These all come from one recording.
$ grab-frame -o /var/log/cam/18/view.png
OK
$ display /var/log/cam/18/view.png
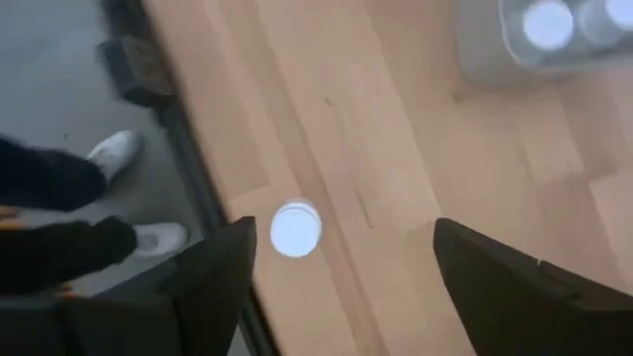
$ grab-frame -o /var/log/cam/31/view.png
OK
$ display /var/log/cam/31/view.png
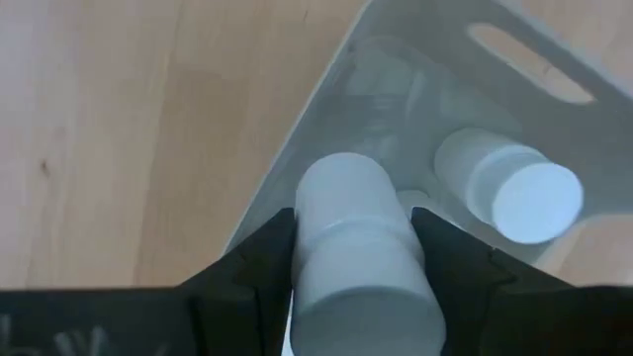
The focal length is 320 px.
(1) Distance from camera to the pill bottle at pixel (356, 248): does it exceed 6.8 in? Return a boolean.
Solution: false
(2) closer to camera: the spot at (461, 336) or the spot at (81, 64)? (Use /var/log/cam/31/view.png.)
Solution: the spot at (461, 336)
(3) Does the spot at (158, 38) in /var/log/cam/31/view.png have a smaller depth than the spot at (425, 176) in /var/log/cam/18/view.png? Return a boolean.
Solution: true
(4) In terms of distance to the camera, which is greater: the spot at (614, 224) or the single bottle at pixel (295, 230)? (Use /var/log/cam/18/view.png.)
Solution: the spot at (614, 224)
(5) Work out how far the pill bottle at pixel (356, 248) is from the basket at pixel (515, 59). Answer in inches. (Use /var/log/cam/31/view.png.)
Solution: approximately 6.8 in
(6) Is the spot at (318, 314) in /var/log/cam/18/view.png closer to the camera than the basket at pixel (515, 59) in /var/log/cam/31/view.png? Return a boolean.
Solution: false
